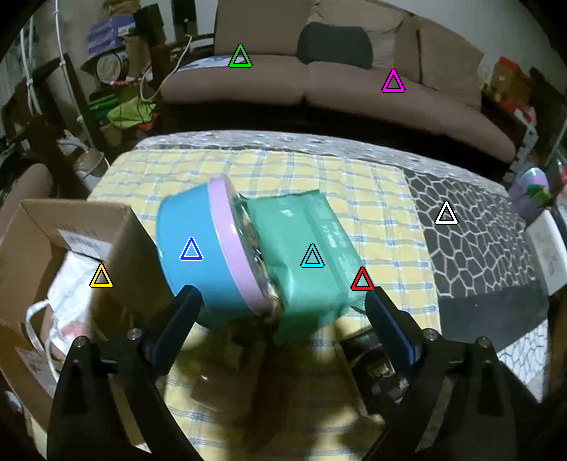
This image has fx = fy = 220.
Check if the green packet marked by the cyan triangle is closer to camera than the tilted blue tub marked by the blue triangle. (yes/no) no
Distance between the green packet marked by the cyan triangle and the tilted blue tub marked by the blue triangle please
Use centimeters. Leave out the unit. 9.4
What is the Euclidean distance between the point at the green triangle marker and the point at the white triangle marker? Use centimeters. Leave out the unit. 120.1
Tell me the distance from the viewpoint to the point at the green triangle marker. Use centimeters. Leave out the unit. 89.5
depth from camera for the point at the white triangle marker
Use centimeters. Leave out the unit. 27.6
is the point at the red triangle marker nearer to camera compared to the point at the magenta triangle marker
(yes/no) yes
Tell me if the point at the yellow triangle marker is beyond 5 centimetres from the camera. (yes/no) yes
